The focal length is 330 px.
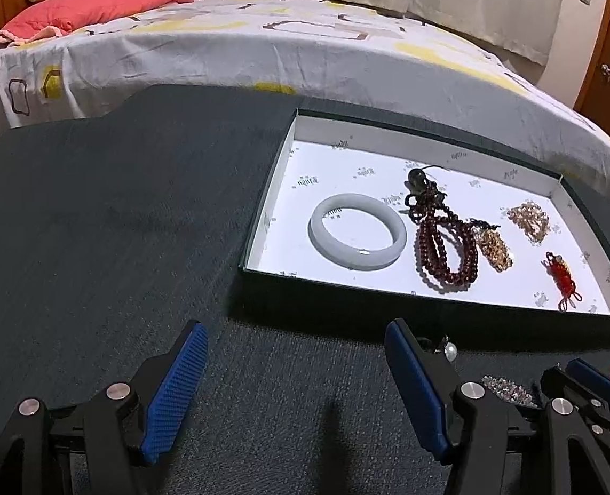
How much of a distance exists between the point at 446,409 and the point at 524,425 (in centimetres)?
2.5

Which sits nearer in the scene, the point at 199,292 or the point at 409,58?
the point at 199,292

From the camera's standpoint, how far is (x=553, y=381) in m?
0.14

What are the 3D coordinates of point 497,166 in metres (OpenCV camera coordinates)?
(0.214, -0.089, 0.314)

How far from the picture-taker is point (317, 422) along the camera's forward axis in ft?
0.46

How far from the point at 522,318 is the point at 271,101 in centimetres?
42.4

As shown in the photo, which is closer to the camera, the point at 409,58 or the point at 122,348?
the point at 122,348

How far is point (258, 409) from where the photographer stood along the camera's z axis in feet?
0.47

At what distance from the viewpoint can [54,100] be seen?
54.9 centimetres

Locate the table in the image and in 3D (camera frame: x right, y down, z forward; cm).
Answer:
(57,246), at (-18.1, 0.0, 19.1)

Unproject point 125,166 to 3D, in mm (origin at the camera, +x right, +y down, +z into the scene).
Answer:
(-164, -74, 264)

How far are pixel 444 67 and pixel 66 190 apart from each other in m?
0.55

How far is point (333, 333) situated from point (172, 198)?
0.526 feet

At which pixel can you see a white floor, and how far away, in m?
(286, 198), 0.255 m

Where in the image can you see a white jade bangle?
(357, 230)

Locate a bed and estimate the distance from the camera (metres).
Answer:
(244, 38), 0.475 metres

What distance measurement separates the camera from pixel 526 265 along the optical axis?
9.22 inches

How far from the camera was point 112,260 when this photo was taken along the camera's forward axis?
0.627 ft

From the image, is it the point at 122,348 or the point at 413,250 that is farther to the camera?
the point at 413,250

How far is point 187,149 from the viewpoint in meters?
0.29

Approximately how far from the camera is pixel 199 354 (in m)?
0.11
